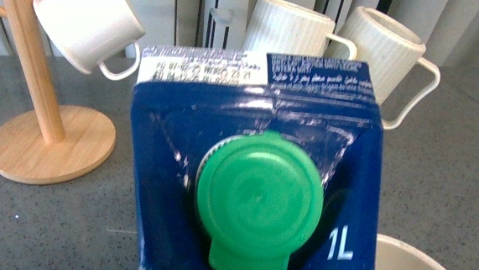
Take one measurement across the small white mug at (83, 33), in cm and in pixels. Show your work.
Real size ≈ 6.9 cm
Edges: (57, 48), (132, 8)
Apparent size = √((132 − 57)² + (48 − 8)²) = 85 px
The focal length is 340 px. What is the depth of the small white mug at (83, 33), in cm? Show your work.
Depth = focal length × real size / apparent size = 340 × 6.9 / 85 = 27.6 cm
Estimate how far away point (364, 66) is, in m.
0.078
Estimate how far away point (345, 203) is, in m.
0.070
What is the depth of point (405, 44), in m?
0.291
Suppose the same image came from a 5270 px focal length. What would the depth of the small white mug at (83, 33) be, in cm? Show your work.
Depth = focal length × real size / apparent size = 5270 × 6.9 / 85 = 427.8 cm
